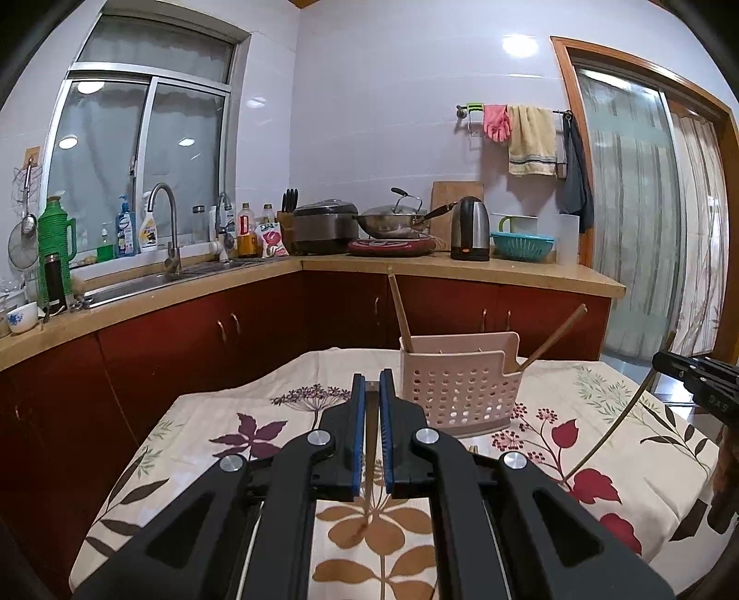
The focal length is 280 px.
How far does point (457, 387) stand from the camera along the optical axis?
0.360 m

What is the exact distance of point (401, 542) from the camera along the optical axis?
22.2 centimetres

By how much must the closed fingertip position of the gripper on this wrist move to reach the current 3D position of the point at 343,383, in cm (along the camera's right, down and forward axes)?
(-5.8, 11.7, 44.8)

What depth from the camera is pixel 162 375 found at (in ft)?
1.895

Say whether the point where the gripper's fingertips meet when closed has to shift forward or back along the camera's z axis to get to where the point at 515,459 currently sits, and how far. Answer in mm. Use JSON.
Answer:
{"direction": "back", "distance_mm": 73}

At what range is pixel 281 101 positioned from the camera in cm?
143.0

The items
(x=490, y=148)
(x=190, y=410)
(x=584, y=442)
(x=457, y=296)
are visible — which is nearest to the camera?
(x=584, y=442)

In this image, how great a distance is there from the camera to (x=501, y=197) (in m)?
1.164

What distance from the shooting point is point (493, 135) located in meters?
0.985

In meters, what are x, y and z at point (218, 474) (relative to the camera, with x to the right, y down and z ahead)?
(-0.037, 0.040, 0.053)

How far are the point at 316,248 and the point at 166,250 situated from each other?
0.712m

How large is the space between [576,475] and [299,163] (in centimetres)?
193.0

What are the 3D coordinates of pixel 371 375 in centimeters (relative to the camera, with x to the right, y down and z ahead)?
(0.1, 14.2, 60.8)

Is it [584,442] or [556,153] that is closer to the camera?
[584,442]

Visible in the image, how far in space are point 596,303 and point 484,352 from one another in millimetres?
599

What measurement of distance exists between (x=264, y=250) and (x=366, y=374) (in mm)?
858

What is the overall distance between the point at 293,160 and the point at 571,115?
1647mm

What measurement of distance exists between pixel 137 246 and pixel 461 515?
137.8 centimetres

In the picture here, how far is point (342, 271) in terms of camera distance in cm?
100.3

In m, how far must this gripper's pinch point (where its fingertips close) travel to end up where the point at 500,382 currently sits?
0.304

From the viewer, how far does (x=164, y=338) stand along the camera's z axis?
0.580m

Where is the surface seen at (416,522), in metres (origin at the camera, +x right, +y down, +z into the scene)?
(0.051, 0.236, 0.248)

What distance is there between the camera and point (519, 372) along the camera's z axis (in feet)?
1.192

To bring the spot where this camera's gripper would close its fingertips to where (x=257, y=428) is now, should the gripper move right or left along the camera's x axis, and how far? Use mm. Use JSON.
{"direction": "left", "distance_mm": 186}

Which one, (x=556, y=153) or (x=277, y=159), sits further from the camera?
(x=277, y=159)

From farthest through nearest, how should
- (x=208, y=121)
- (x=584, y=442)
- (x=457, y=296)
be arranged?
(x=208, y=121)
(x=457, y=296)
(x=584, y=442)

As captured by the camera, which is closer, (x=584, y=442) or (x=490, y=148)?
(x=584, y=442)
